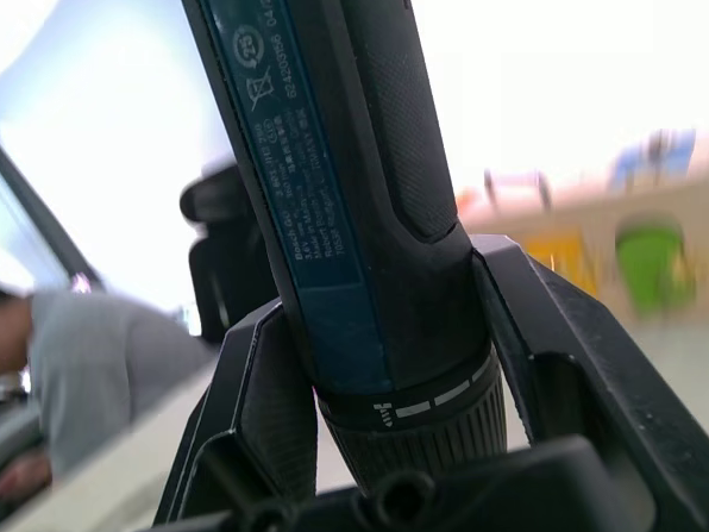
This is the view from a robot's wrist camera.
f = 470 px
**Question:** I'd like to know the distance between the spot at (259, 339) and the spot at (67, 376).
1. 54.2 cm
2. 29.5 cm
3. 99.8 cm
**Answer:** 3

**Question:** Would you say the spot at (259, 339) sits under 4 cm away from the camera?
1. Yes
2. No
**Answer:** 2

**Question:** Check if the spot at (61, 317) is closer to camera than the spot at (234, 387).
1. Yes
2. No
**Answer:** 2

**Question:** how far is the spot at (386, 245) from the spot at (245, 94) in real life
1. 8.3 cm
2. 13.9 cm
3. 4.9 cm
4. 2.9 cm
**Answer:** 4

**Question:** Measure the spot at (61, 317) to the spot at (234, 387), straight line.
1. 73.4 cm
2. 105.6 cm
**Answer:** 2

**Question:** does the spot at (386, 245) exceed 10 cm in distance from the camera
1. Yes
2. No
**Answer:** 2

